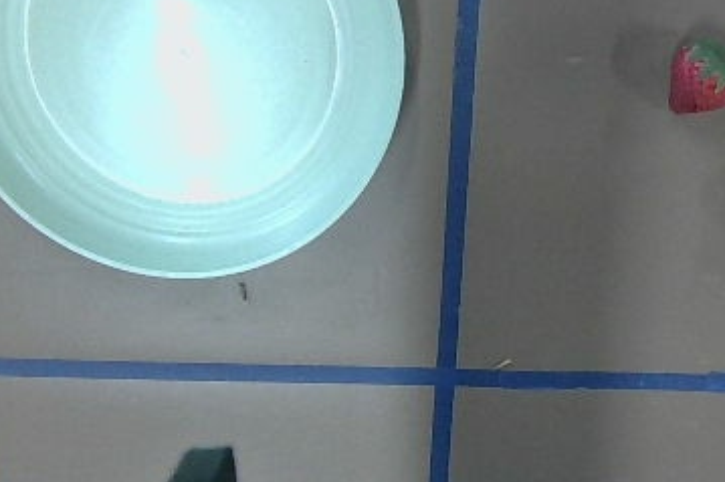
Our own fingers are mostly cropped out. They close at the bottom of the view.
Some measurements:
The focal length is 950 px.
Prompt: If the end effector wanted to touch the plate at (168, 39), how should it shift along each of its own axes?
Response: 14.2 cm to the left / 7.1 cm up / 27.1 cm forward

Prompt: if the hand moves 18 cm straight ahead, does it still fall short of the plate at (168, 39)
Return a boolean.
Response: True

